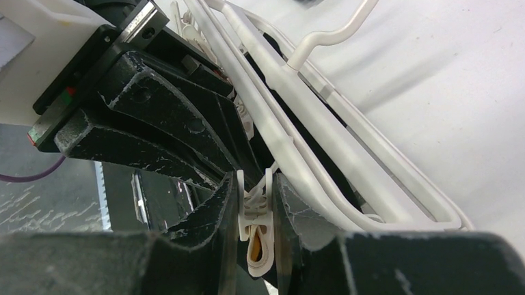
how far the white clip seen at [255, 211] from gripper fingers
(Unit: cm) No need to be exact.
2 cm.
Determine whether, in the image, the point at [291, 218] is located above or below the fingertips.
Below.
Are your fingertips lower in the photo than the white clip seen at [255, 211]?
No.
